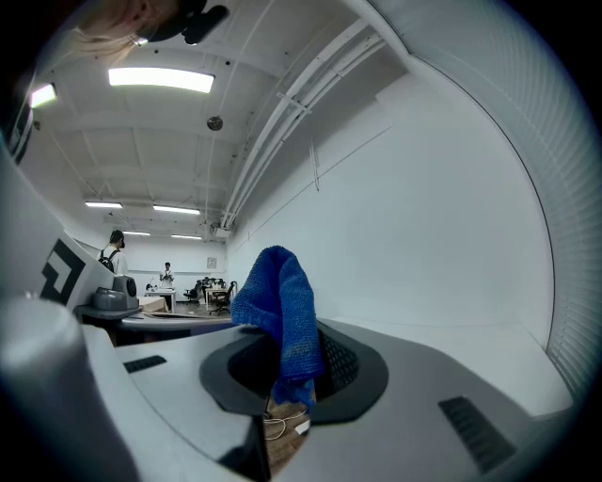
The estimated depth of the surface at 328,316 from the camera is 1.23 m.
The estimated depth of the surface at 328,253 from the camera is 1.29 m.
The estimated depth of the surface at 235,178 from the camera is 2.73 m.
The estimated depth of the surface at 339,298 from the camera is 1.16 m.
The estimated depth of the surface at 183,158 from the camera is 2.29 m.
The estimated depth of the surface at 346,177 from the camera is 1.14 m.
